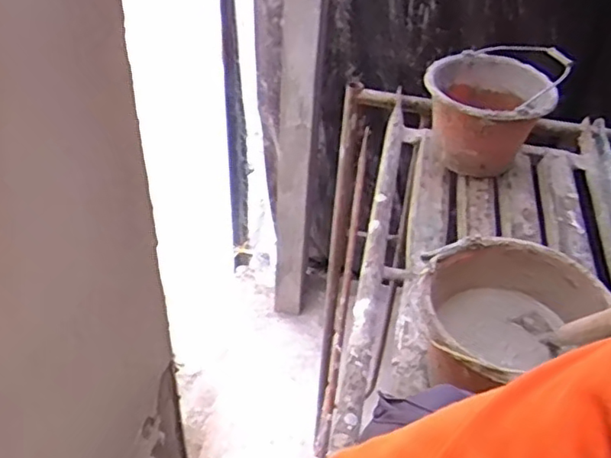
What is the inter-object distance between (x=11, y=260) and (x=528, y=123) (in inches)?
40.87

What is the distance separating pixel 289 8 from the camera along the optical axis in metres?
2.375

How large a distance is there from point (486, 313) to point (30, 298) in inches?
25.39

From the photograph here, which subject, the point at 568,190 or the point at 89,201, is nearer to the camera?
the point at 89,201

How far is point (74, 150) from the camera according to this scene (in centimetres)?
59.0

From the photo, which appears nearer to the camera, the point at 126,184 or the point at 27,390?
the point at 27,390

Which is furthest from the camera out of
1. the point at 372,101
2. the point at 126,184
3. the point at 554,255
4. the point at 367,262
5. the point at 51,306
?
the point at 372,101

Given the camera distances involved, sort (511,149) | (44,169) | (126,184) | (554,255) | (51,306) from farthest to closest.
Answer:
1. (511,149)
2. (554,255)
3. (126,184)
4. (51,306)
5. (44,169)

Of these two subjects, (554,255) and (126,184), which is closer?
(126,184)

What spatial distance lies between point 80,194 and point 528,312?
2.158 ft

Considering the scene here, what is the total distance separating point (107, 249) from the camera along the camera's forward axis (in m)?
0.709

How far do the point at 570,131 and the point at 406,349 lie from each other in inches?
34.04

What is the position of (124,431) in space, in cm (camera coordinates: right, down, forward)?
(-24.6, 27.8, 85.2)

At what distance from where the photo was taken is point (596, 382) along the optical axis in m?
0.234

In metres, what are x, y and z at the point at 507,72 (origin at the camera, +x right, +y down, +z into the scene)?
(0.453, -0.352, 1.353)

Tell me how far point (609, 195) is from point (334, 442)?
0.877 m

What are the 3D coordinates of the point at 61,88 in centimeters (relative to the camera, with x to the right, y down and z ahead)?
(-21.4, -12.3, 55.0)

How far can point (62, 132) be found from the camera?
55.9 cm

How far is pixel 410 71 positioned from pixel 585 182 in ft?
5.170

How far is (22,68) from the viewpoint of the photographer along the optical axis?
491 mm

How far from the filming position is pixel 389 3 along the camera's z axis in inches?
104.42

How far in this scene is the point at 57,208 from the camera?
58.1 centimetres

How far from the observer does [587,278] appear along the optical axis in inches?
34.78
